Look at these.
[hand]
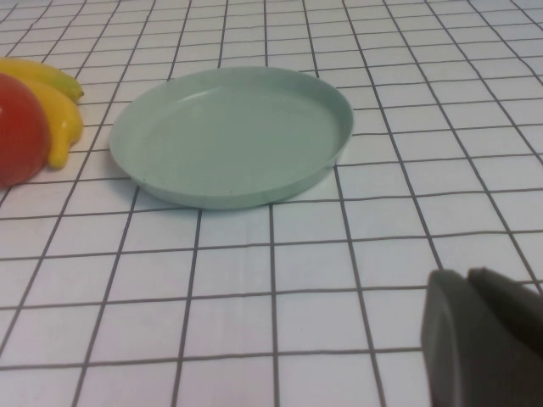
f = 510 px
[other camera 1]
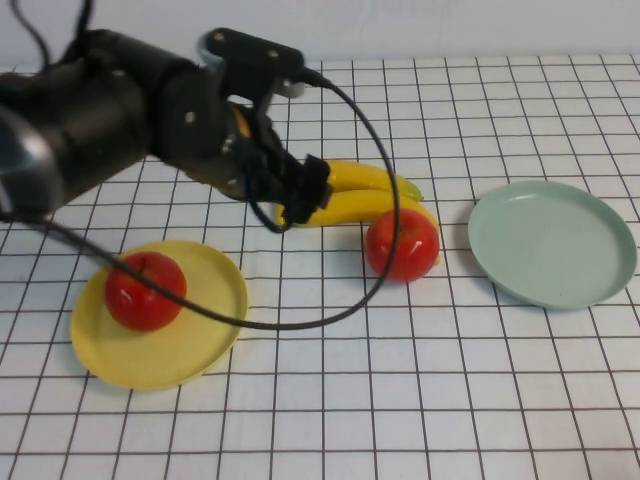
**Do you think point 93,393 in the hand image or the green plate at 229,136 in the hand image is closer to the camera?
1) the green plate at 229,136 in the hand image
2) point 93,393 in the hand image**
2)

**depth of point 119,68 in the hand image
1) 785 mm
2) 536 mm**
2)

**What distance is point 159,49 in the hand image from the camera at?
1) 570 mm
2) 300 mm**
1)

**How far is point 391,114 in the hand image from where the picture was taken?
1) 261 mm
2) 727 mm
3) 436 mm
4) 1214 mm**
3)

